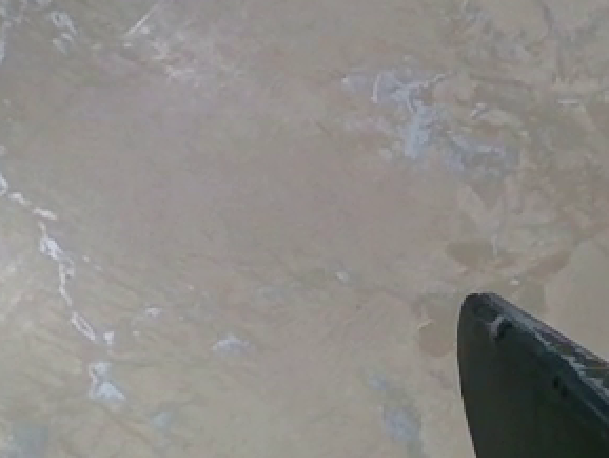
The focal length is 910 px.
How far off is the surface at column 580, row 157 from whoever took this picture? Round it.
approx. 39 centimetres
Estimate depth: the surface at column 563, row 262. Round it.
approx. 38 centimetres
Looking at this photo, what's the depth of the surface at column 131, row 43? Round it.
approx. 35 centimetres
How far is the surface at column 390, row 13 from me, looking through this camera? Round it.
approx. 38 centimetres
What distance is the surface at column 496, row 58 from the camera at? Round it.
approx. 39 centimetres
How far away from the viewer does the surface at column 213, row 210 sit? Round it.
approx. 35 centimetres
